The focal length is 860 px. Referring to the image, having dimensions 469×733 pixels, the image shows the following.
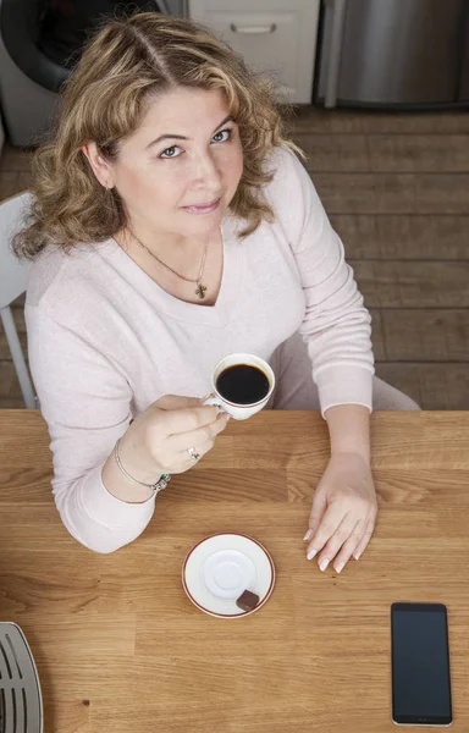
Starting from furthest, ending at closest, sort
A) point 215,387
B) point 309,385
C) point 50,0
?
point 50,0
point 309,385
point 215,387

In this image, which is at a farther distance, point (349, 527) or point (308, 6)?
point (308, 6)

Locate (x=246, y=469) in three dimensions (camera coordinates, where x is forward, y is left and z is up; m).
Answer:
(1.39, -0.02, -0.17)

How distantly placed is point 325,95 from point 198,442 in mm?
2426

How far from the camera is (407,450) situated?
1.42m

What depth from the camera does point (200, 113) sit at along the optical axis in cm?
125

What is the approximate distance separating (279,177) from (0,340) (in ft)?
4.53

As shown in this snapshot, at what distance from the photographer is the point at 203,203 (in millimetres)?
1291

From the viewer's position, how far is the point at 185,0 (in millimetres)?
2918

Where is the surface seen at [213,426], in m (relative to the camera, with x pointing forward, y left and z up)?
(1.12, 0.03, -0.08)

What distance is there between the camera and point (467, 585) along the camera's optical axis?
4.16 feet

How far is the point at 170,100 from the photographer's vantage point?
1.23 meters

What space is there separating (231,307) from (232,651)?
1.91ft

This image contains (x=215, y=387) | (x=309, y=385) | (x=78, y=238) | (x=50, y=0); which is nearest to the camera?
(x=215, y=387)

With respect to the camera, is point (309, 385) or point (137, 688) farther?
point (309, 385)

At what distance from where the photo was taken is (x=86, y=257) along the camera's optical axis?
1.37 metres

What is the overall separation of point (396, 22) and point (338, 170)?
521 millimetres

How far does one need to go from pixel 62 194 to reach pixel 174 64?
293 mm

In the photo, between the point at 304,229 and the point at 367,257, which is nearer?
the point at 304,229

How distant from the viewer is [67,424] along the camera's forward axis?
1311 mm

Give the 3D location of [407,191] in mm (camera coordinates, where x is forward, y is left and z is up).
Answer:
(2996, -603, 611)

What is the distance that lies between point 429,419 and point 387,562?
0.28 meters

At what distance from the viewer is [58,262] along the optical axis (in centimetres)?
137
